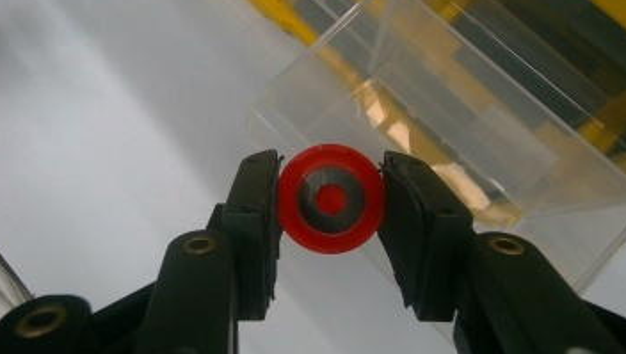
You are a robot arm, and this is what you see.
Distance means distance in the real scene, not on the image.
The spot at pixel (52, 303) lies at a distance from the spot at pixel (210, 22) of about 0.343 m.
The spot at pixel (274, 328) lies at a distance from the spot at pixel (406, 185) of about 0.247 m.
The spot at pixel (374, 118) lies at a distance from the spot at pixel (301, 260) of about 0.132 m.
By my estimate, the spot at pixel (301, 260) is 0.313 m from the camera.
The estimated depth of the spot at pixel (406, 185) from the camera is 0.088 m.
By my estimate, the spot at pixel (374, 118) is 0.325 m from the camera.
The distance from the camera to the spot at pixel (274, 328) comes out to 0.301 m.
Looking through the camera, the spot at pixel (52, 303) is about 0.059 m away.
